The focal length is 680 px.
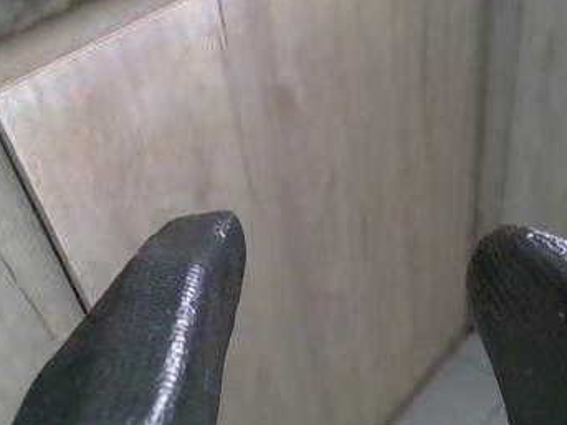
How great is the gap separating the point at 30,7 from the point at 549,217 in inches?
24.48

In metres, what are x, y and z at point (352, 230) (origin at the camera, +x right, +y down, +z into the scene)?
(0.070, 0.018, 0.679)

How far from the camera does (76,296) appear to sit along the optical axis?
1.417 feet

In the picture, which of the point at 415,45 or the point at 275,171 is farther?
the point at 415,45

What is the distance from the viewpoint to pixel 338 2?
52.1cm

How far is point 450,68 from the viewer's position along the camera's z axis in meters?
0.714

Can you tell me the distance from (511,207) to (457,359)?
0.288 meters

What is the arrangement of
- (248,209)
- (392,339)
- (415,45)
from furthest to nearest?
(392,339) → (415,45) → (248,209)

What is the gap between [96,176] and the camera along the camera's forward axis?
1.329 feet

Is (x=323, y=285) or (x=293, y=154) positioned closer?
(x=293, y=154)

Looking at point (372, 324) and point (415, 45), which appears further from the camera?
point (372, 324)

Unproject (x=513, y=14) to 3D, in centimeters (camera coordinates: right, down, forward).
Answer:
(23.0, -19.8, 65.8)

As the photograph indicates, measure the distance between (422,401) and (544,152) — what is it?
41.4 centimetres

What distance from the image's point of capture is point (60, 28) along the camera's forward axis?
0.354 m

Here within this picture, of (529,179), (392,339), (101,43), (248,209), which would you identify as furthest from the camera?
(392,339)

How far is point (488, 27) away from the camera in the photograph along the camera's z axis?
2.248ft

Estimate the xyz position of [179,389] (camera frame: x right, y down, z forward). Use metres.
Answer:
(-0.010, 0.016, 0.064)

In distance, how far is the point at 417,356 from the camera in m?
0.973

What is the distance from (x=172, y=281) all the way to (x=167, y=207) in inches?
15.40

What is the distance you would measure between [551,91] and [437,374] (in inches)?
18.29

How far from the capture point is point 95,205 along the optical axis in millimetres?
413

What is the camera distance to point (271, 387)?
681 millimetres

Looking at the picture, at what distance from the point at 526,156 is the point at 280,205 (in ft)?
1.086
